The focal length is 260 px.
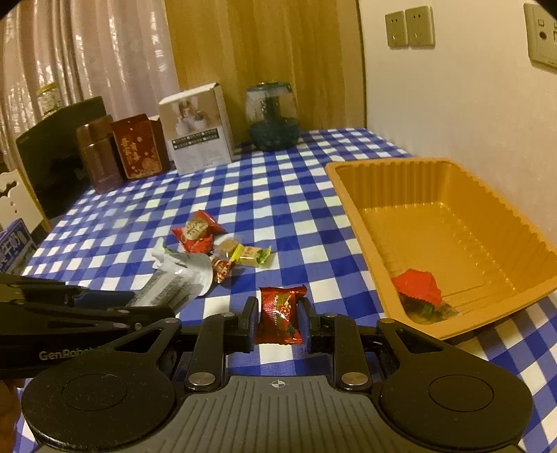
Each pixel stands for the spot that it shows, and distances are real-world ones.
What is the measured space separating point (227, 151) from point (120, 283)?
0.374 meters

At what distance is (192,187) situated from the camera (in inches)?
19.69

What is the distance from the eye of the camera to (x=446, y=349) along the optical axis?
0.199 feet

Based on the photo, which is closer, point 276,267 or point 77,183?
point 276,267

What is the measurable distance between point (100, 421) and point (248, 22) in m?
0.735

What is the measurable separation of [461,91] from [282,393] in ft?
1.560

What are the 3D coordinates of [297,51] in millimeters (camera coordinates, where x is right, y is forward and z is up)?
(55, 544, 489)

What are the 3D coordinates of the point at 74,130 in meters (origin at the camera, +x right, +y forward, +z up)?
(-0.676, 0.619, 0.372)

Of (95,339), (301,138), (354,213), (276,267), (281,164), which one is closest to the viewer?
(95,339)

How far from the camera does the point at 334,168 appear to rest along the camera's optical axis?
12.71 inches

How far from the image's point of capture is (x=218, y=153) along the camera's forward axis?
553 millimetres

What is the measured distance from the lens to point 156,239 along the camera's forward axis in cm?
37.0

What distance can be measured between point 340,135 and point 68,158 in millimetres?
905

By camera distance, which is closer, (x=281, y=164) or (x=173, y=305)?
(x=173, y=305)

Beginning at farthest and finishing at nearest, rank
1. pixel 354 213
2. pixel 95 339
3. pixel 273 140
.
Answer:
pixel 273 140, pixel 354 213, pixel 95 339

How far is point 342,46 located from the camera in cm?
54.2

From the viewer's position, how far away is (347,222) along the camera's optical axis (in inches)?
13.20

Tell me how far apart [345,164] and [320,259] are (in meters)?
0.137

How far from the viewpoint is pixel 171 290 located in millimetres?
176

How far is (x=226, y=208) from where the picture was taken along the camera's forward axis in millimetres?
409

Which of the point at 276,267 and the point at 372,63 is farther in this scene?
the point at 372,63

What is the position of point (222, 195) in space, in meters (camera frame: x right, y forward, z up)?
(-0.094, 0.447, 0.080)

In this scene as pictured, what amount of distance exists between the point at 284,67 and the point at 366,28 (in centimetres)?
25.9
